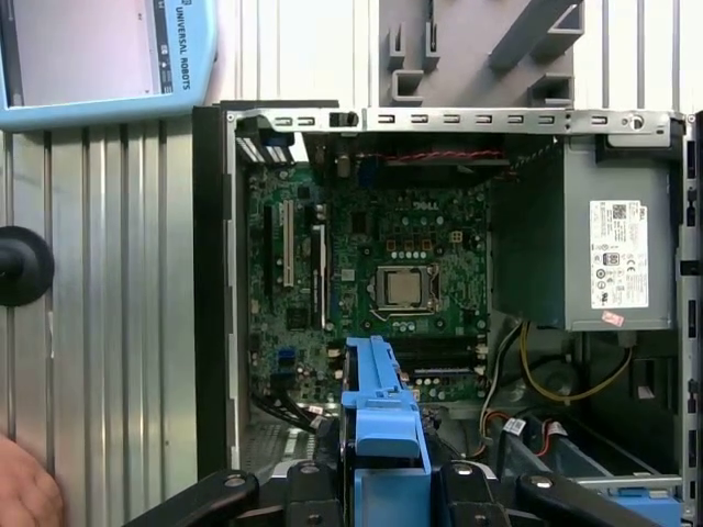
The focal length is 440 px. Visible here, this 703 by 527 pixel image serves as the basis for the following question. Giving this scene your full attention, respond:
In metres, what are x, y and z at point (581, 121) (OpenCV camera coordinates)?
(0.157, -0.101, 0.295)

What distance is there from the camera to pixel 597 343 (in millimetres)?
437

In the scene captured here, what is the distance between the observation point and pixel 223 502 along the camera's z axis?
9.5 centimetres

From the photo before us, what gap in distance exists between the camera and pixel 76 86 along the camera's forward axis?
1.383ft

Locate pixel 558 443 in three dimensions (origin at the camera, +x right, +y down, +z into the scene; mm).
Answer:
(186, 157, 387)

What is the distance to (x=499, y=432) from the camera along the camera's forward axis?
0.400m

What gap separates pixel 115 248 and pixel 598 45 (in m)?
0.562

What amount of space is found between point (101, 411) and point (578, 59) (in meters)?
0.634

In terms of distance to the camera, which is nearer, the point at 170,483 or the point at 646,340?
the point at 646,340

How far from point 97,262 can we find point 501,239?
0.417m

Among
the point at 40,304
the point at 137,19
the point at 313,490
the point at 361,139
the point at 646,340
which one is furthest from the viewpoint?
the point at 40,304

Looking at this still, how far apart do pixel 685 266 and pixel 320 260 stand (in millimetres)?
271

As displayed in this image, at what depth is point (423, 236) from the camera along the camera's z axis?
1.462 feet

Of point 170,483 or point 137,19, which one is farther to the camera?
point 170,483

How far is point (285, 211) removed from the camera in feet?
1.407

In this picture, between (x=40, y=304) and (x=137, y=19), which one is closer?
(x=137, y=19)

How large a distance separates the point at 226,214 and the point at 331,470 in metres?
0.214

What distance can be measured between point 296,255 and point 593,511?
0.366 meters

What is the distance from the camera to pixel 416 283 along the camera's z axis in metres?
0.441

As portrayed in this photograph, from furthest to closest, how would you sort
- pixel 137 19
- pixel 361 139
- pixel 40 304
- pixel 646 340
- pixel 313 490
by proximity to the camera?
1. pixel 40 304
2. pixel 137 19
3. pixel 646 340
4. pixel 361 139
5. pixel 313 490

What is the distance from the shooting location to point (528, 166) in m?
0.365

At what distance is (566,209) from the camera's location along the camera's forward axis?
1.012 ft

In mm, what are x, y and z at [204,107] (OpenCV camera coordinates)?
(-96, -106, 284)
